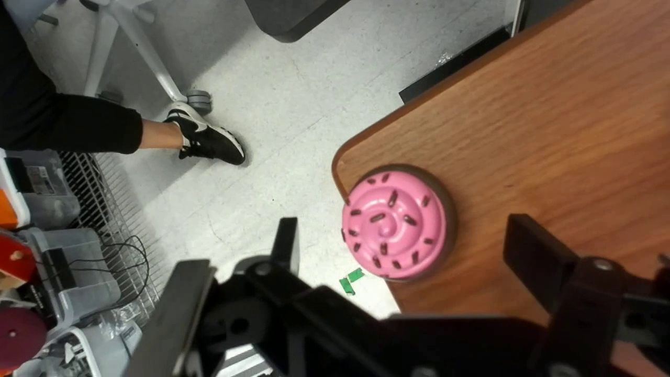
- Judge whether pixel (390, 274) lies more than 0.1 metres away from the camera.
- Yes
